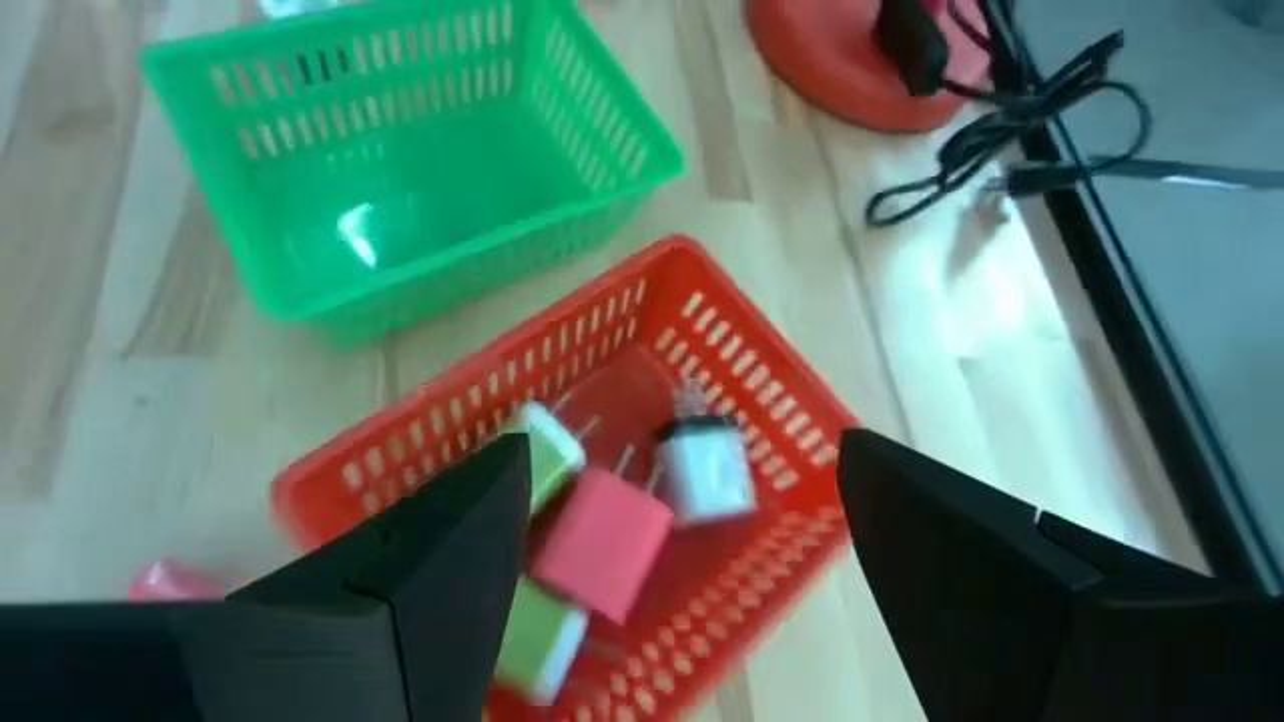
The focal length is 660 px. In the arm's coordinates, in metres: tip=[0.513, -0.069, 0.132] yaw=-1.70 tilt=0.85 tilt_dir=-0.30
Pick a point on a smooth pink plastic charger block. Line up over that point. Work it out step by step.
Smooth pink plastic charger block: pixel (598, 552)
Where the gripper would land: (611, 575)
Error right in the image ≈ -0.004 m
Error up in the image ≈ 0.007 m
Image right, in the arm's axes = (cos(yaw), sin(yaw)) = (cos(-1.70), sin(-1.70)) = (-0.129, -0.992)
Image up, in the arm's axes = (-sin(yaw), cos(yaw)) = (0.992, -0.129)
Move = error right × image right + error up × image up = -0.004 × (-0.129, -0.992) + 0.007 × (0.992, -0.129) = (0.007, 0.003) m
Goal = tip + move = (0.513, -0.069) + (0.007, 0.003) = (0.520, -0.066) m
Length of the move = √(0.007² + 0.003²) = 0.008 m
Lined up before the move (within 0.02 m)? 0.008 < 0.02, so yes
